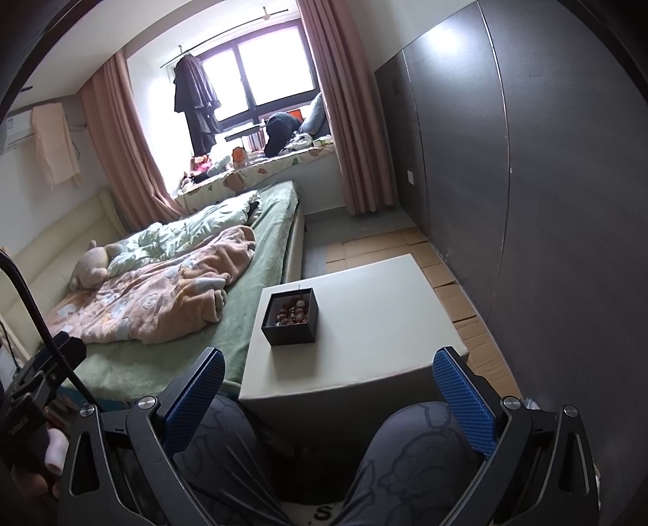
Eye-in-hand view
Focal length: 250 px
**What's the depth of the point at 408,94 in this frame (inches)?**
~40.8in

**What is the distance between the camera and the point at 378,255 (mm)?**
~1535mm

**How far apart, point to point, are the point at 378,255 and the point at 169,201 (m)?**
~1.921m

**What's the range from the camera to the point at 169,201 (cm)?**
~191.0cm

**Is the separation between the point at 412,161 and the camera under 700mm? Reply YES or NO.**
NO

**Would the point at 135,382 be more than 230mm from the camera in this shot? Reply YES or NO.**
YES

